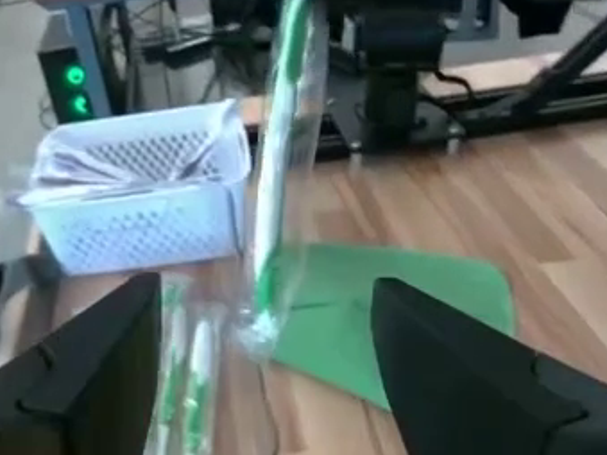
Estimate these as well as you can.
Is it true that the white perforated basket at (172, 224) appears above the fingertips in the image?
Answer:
yes
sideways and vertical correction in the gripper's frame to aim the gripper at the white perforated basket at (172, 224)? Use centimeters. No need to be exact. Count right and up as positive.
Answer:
-5, -12
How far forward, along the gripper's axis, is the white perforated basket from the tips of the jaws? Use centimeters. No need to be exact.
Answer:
36
